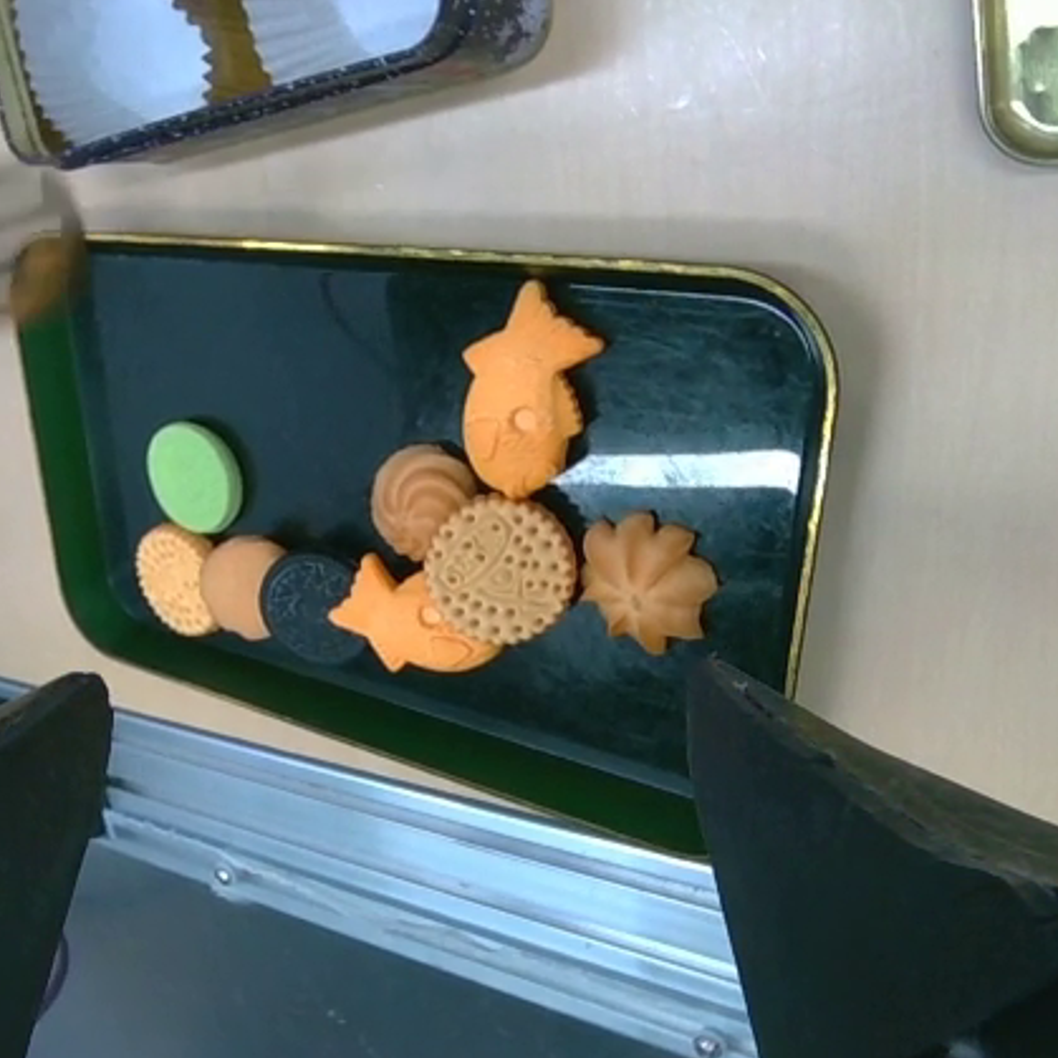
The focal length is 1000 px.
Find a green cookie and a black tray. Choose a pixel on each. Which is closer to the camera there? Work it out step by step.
Green cookie: pixel (198, 481), depth ≈ 38.9 cm
Black tray: pixel (314, 354), depth ≈ 34.9 cm
Comparison: 34.9 < 38.9
Closer: black tray
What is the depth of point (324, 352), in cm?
34.6
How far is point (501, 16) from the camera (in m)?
0.250
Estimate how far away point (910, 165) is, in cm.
23.8
